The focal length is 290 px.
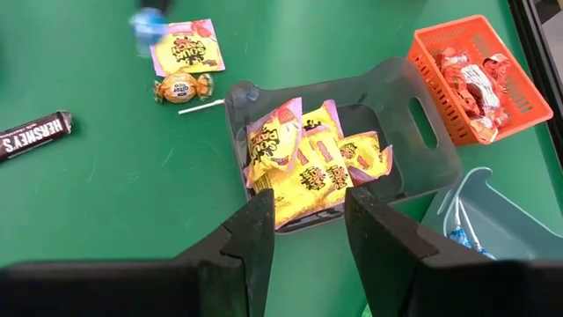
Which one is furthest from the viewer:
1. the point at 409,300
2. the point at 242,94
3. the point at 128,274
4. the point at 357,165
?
the point at 357,165

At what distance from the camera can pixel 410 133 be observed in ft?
1.024

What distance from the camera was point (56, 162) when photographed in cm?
28.6

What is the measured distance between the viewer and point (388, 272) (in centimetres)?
7.4

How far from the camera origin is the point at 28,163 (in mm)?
282

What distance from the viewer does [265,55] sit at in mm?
364

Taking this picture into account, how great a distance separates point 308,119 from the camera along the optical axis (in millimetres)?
304

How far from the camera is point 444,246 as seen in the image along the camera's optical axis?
0.066 meters

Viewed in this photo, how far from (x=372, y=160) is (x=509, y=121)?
21.0 centimetres

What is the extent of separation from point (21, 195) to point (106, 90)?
13.3 centimetres

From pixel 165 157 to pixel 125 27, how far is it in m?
0.179

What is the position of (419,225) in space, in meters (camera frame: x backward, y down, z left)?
(-0.077, 0.019, -0.038)

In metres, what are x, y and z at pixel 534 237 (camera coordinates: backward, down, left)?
(-0.312, 0.088, -0.280)

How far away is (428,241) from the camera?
68mm

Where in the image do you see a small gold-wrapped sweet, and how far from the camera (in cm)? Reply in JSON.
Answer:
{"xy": [181, 87], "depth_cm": 31.0}

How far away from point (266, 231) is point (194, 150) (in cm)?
24.3

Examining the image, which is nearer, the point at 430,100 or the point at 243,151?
the point at 430,100

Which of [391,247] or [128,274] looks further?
[391,247]

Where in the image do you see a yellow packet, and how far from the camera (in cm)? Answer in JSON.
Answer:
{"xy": [187, 46], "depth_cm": 34.2}
